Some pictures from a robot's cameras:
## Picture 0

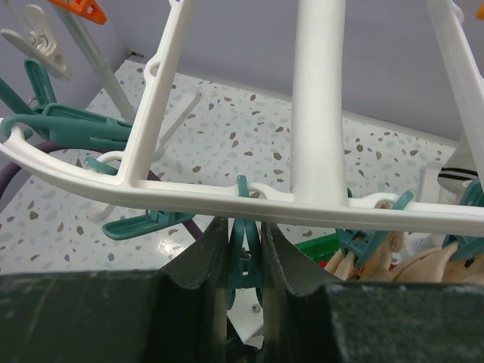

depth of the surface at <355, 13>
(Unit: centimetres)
Roughly 51.0 centimetres
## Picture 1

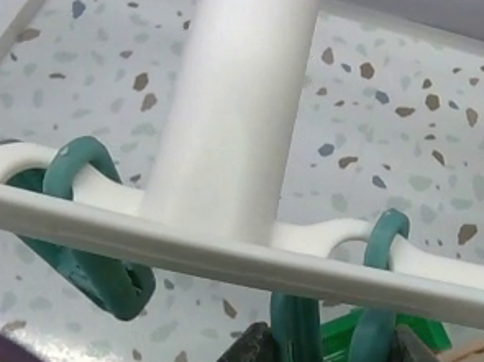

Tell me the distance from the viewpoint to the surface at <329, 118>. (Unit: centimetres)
Roughly 61.3 centimetres
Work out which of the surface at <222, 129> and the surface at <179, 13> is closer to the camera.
The surface at <222, 129>
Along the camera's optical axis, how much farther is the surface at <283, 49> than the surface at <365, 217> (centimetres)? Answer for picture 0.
Roughly 50.5 centimetres
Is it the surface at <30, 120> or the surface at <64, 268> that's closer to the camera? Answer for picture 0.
The surface at <30, 120>
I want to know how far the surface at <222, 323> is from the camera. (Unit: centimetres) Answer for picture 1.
Roughly 52.7 centimetres
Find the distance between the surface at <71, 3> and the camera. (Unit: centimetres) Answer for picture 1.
Roughly 67.4 centimetres
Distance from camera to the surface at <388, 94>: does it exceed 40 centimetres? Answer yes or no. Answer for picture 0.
Yes
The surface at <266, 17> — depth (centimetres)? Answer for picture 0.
Roughly 58.2 centimetres
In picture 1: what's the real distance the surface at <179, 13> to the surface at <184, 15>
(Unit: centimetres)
Roughly 0.5 centimetres
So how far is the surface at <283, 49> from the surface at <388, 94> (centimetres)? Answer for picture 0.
Roughly 24.0 centimetres
